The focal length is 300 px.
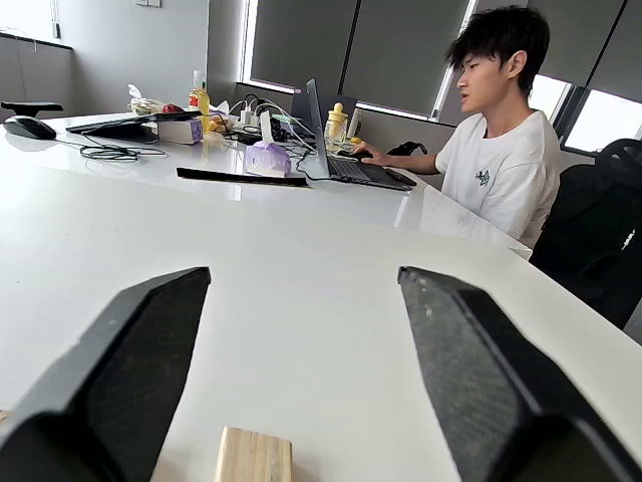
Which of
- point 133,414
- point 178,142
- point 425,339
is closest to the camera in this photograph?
point 133,414

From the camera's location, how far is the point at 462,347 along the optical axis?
65mm

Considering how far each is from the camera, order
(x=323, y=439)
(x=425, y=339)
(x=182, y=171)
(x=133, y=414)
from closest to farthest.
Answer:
1. (x=133, y=414)
2. (x=425, y=339)
3. (x=323, y=439)
4. (x=182, y=171)

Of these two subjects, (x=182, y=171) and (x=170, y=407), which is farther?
(x=182, y=171)

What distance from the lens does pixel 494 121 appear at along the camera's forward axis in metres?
0.84

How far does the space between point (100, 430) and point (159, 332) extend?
0.073 feet

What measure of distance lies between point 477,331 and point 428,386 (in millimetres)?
27

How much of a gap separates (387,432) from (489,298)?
0.496ft

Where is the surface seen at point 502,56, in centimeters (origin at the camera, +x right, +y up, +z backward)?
(47.4, 51.0, -77.0)

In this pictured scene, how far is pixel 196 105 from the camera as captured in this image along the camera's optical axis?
1031mm

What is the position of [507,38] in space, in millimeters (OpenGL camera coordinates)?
(478, 546, -754)

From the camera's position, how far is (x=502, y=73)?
78.5 centimetres

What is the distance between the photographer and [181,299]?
0.08m

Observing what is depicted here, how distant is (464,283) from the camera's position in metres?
0.08

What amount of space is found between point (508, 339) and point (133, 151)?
31.89 inches

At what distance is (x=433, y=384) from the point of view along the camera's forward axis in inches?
3.03

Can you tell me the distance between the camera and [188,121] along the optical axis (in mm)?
842

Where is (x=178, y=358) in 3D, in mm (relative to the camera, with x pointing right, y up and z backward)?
(-36, -26, -79)

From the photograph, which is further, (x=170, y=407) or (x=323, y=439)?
(x=323, y=439)

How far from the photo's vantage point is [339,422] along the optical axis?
18.7 centimetres

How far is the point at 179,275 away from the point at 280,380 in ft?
0.49

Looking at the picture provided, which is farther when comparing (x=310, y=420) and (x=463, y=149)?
(x=463, y=149)
